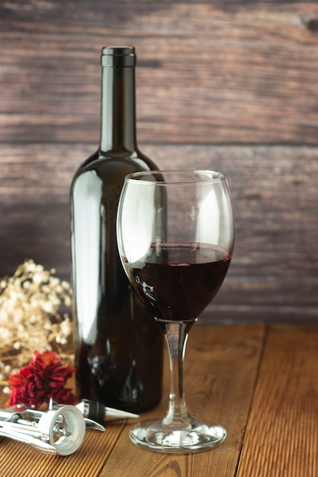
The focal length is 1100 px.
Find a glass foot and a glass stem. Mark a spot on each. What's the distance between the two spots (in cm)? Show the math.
Glass foot: pixel (177, 436), depth ≈ 83.3 cm
Glass stem: pixel (176, 374), depth ≈ 85.0 cm
Difference across the image ≈ 4.5 cm
Depth difference = 85.0 − 83.3 = 1.7 cm
Straight-line distance = √(difference across the image² + depth difference²) = √(4.5² + 1.7²) = 4.8 cm
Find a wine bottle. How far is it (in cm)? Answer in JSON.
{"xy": [97, 260], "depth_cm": 88.9}
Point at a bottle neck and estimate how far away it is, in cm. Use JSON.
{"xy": [118, 110], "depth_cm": 88.9}
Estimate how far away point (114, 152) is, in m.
0.891
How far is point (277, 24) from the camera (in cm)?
114.2
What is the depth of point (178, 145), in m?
1.180
